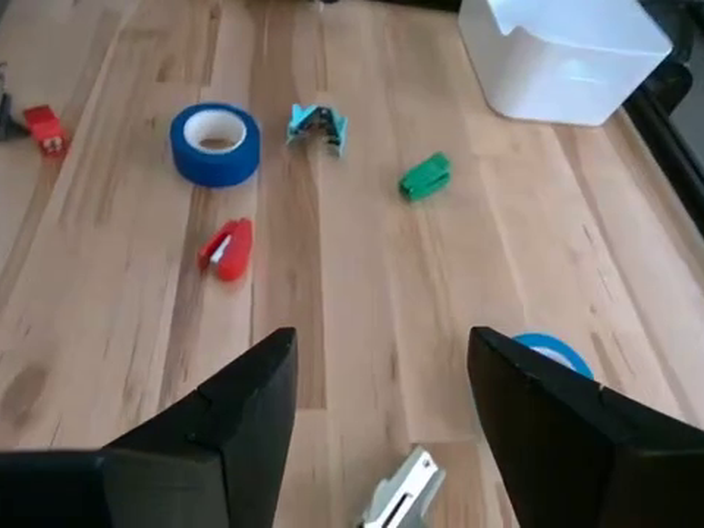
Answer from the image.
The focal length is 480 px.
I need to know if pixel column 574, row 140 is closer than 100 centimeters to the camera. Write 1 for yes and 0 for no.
1
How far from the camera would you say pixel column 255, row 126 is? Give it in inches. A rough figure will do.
13 inches.
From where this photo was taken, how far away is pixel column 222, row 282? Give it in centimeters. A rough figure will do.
29 centimeters.
